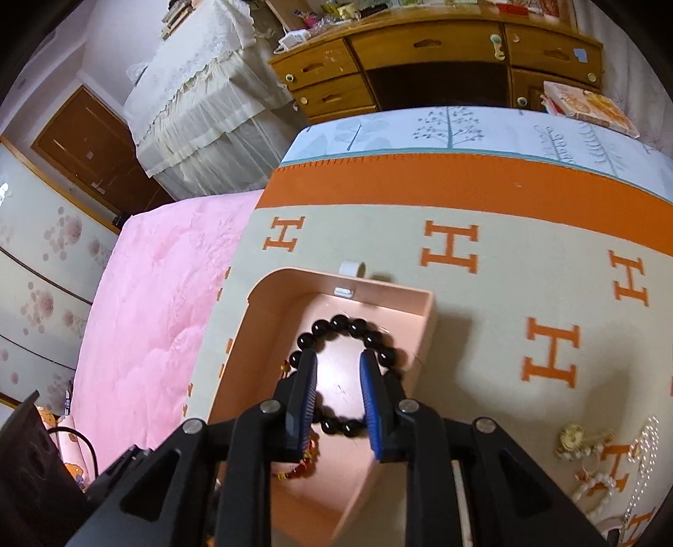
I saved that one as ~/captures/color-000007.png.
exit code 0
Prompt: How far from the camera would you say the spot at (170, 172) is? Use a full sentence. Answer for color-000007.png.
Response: The spot at (170, 172) has a depth from the camera of 144.7 centimeters.

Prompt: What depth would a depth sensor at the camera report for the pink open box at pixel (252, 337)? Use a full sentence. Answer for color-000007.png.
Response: From where the picture was taken, the pink open box at pixel (252, 337) is about 19.6 centimeters away.

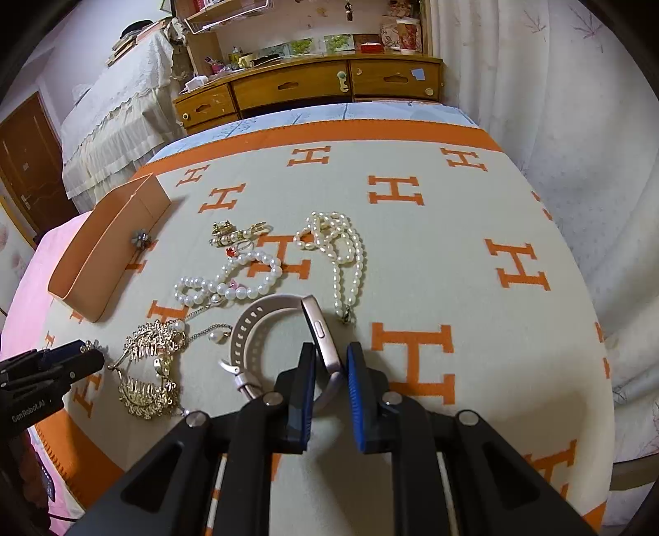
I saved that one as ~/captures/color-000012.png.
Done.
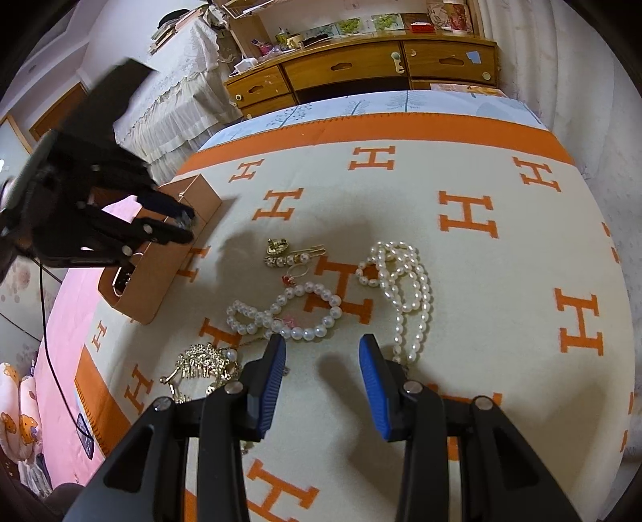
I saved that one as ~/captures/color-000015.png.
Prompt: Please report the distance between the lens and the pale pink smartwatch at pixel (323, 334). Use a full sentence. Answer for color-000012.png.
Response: The distance between the lens and the pale pink smartwatch at pixel (323, 334) is 11.6 centimeters.

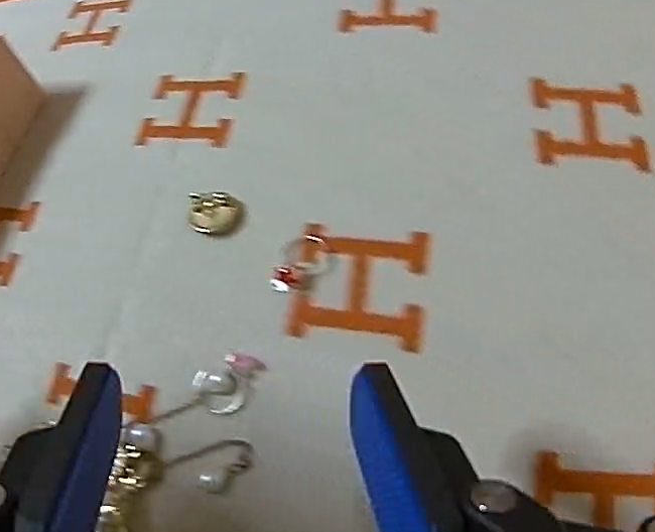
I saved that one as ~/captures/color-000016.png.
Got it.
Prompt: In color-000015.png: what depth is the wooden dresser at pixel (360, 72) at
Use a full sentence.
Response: The distance between the lens and the wooden dresser at pixel (360, 72) is 68.3 centimeters.

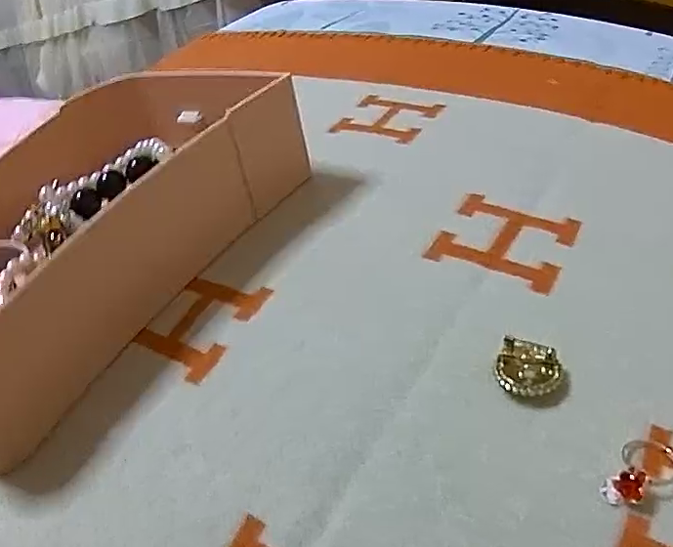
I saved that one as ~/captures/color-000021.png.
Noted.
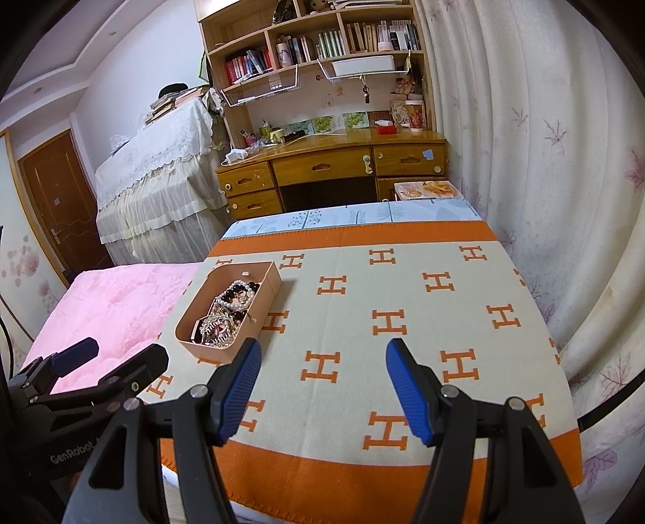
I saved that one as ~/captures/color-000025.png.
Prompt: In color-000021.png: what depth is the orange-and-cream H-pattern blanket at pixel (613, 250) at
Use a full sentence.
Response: The orange-and-cream H-pattern blanket at pixel (613, 250) appears at a camera distance of 19.4 centimeters.

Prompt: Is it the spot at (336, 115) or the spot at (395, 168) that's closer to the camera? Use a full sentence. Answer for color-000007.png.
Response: Between the spot at (336, 115) and the spot at (395, 168), the one that comes first in depth is the spot at (395, 168).

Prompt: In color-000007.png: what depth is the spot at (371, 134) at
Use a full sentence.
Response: The z-distance from the camera to the spot at (371, 134) is 28.9 centimeters.

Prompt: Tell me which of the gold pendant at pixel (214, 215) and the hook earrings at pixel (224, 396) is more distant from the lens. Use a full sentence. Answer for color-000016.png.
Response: Depth comparison of the gold pendant at pixel (214, 215) and the hook earrings at pixel (224, 396): the farther is the gold pendant.

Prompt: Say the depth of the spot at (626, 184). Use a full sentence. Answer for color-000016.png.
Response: Measured from the camera, the spot at (626, 184) is 21.0 centimeters away.

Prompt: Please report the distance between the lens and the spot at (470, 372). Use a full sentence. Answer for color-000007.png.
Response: The z-distance from the camera to the spot at (470, 372) is 14.8 centimeters.

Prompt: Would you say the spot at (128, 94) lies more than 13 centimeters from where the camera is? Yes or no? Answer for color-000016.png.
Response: yes

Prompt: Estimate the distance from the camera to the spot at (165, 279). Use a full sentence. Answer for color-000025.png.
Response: The depth of the spot at (165, 279) is 78.3 centimeters.

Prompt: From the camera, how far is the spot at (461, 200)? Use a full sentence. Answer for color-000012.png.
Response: The depth of the spot at (461, 200) is 18.9 centimeters.

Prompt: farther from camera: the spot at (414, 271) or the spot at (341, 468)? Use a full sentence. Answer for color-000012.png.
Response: Of the spot at (414, 271) and the spot at (341, 468), the one with the larger depth is the spot at (414, 271).

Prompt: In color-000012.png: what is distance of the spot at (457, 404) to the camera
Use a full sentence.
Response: Measured from the camera, the spot at (457, 404) is 10.6 centimeters away.

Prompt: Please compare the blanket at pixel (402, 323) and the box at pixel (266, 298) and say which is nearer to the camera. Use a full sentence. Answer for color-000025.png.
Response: The blanket at pixel (402, 323) and the box at pixel (266, 298) differ in depth, and the closer of them is the blanket.

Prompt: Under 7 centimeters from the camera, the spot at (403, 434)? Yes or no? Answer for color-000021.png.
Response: no

